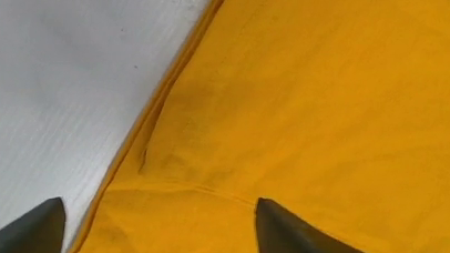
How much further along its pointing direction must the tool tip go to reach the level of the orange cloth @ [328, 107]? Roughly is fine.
2 in
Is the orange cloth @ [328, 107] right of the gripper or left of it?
Right
